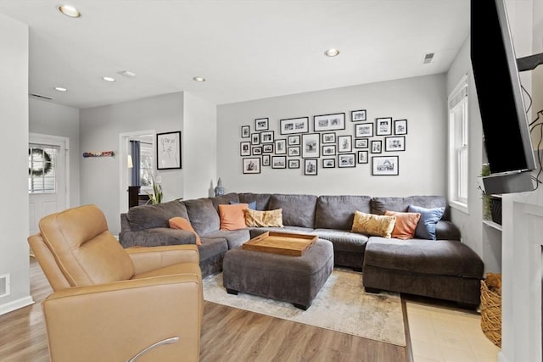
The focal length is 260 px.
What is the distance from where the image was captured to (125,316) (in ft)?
4.07

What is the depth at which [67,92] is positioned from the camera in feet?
14.0

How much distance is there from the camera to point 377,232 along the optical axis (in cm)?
327

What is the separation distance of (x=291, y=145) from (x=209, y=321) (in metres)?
3.10

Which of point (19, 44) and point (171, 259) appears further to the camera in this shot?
point (19, 44)

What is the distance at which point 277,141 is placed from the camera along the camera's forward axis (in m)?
4.62

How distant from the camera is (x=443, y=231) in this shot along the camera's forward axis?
3008mm

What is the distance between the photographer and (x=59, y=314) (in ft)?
3.85

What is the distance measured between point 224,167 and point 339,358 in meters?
3.93

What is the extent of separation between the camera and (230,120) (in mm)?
5016

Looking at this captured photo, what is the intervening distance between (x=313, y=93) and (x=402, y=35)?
186 cm

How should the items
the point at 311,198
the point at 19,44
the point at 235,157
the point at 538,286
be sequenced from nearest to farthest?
the point at 538,286, the point at 19,44, the point at 311,198, the point at 235,157

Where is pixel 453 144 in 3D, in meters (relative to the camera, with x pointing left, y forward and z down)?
(-2.36, 3.36, -0.47)

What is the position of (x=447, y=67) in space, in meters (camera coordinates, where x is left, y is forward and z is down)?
(-2.29, 3.37, -1.48)

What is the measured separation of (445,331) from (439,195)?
2.16m

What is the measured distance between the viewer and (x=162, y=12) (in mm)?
2209

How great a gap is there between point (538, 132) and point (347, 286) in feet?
6.76

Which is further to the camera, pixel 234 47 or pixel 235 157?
pixel 235 157

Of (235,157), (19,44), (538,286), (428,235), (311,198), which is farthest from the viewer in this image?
(235,157)

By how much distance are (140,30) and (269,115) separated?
2534mm

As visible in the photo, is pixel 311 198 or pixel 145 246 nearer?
pixel 145 246

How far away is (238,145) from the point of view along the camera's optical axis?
16.3 feet

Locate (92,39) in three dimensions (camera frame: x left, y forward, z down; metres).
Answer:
(1.82, 2.65, -1.44)
